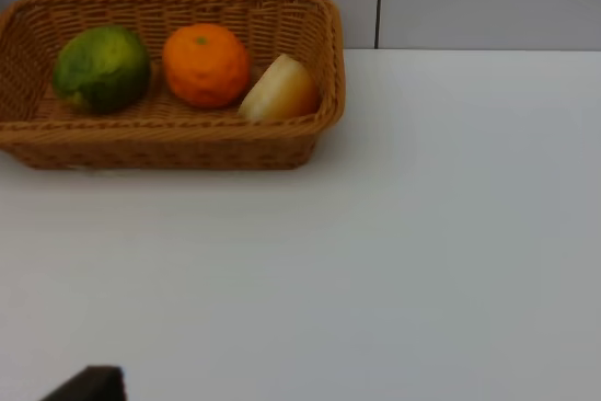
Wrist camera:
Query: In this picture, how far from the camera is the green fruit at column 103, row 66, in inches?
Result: It's about 20.8 inches away.
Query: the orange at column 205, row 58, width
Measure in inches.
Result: My estimate is 2.8 inches.
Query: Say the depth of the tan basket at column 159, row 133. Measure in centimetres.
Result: I'd say 47.4 centimetres.
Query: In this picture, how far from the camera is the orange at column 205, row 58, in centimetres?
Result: Maybe 54.6 centimetres.
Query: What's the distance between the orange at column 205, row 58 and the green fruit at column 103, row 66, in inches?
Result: About 3.1 inches apart.
